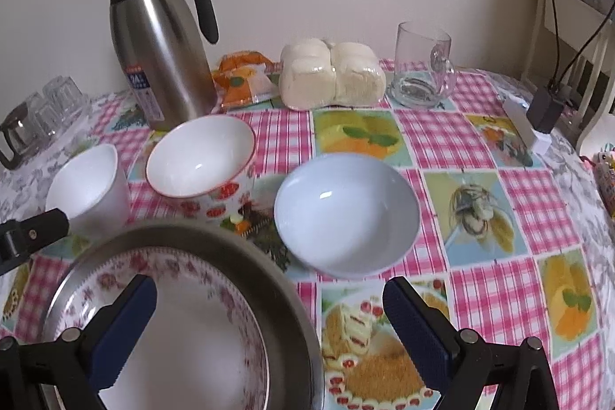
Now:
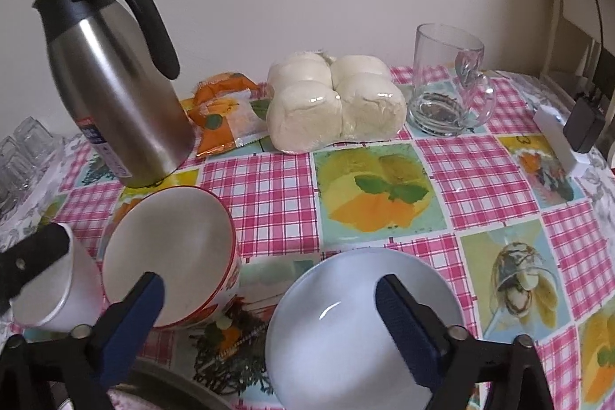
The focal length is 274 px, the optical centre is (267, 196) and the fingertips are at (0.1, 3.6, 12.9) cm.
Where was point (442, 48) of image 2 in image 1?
[417, 40]
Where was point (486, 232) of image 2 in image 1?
[446, 173]
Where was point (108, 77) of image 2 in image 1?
[158, 38]
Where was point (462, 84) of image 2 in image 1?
[433, 69]
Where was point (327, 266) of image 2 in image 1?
[322, 164]
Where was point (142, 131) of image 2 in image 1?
[178, 85]
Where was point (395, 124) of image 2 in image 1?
[376, 93]
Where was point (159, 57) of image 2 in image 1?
[205, 24]
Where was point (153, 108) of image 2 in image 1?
[189, 68]
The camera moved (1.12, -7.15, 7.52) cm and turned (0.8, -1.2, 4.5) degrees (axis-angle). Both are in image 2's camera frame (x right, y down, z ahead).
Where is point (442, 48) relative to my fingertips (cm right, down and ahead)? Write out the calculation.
In image 1: (417, 40)
Lens distortion: too large to triangulate
Depth ≈ 19.5 cm
Right of the camera ≈ 16.9 cm
Down from the camera ≈ -14.3 cm
Offset = (right, down, depth) − fingertips = (16.9, -14.3, 19.5) − (0.1, 3.6, 12.9) = (16.8, -17.9, 6.6) cm
Is that point where the fingertips would close? no
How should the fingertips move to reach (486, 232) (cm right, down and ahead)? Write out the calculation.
In image 1: (446, 173)
Lens distortion: too large to triangulate
Depth ≈ 18.6 cm
Right of the camera ≈ 19.8 cm
Down from the camera ≈ 3.3 cm
Offset = (right, down, depth) − fingertips = (19.8, 3.3, 18.6) − (0.1, 3.6, 12.9) = (19.7, -0.3, 5.7) cm
Is that point where the fingertips would close? no
